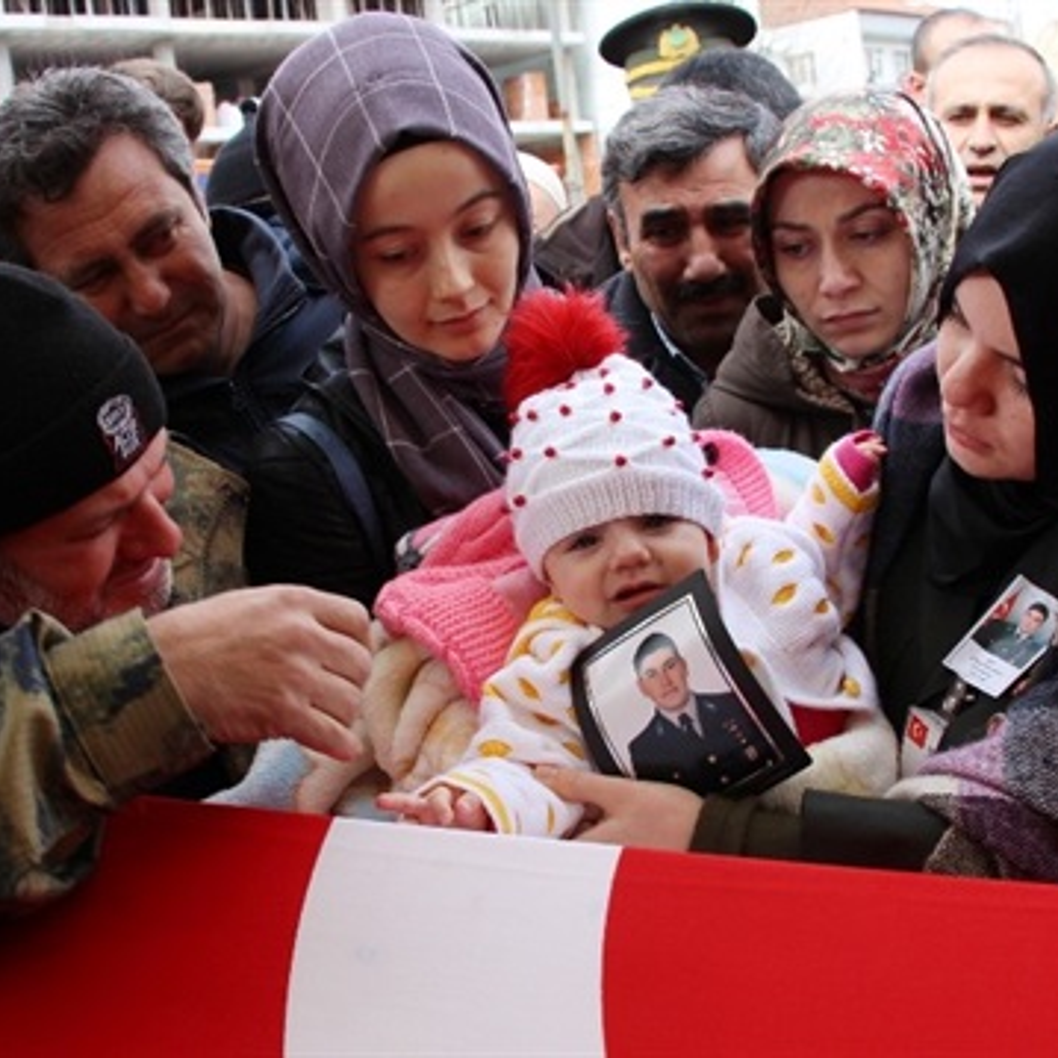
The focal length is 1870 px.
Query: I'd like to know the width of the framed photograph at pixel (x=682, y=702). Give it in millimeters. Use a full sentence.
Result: The real width of the framed photograph at pixel (x=682, y=702) is roughly 127 mm.
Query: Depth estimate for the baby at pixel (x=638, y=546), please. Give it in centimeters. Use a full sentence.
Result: The estimated depth of the baby at pixel (x=638, y=546) from the camera is 149 cm.
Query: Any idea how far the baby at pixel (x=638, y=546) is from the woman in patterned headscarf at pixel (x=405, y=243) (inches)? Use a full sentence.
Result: The distance of the baby at pixel (x=638, y=546) from the woman in patterned headscarf at pixel (x=405, y=243) is about 16 in.
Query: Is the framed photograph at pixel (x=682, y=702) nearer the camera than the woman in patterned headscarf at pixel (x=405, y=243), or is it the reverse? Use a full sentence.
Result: Of the framed photograph at pixel (x=682, y=702) and the woman in patterned headscarf at pixel (x=405, y=243), the camera is closer to the framed photograph.
